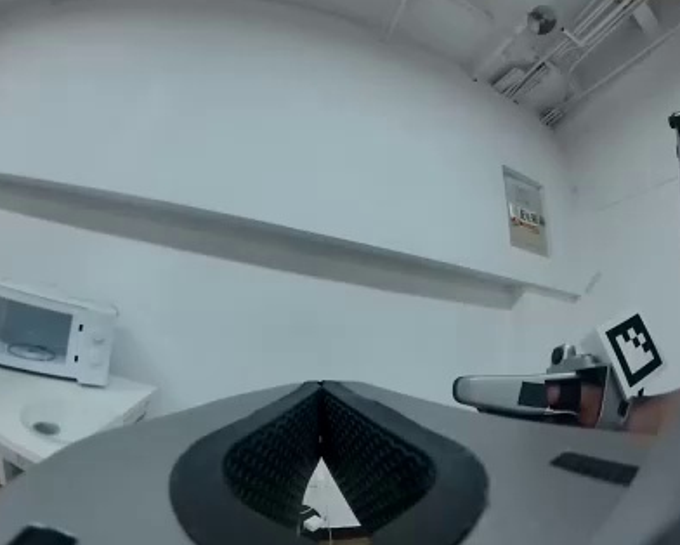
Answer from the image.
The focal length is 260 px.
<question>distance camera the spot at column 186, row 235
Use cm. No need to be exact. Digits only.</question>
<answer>105</answer>
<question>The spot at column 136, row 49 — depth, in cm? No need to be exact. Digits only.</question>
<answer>92</answer>
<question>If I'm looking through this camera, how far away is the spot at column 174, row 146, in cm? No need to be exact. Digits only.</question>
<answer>93</answer>
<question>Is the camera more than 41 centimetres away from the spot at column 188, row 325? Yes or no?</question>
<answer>Yes.</answer>
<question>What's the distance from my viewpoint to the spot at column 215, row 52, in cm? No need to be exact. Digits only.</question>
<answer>105</answer>
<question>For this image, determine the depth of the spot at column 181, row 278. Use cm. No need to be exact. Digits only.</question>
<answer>102</answer>
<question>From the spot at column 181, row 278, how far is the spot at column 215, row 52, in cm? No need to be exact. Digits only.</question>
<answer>122</answer>
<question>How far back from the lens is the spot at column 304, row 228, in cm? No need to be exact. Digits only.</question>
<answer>105</answer>
